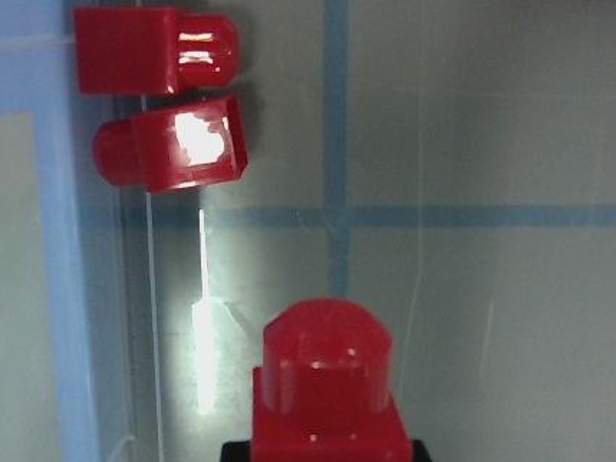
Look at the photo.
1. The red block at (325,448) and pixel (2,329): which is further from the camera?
My answer is pixel (2,329).
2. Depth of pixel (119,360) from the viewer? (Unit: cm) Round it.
31 cm.
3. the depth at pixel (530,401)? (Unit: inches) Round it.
Looks like 13 in.
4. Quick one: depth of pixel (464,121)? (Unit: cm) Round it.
Approximately 29 cm.
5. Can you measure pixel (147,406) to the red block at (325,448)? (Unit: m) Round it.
approx 0.21 m
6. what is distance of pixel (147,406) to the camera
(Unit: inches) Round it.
It's roughly 13 in from the lens.
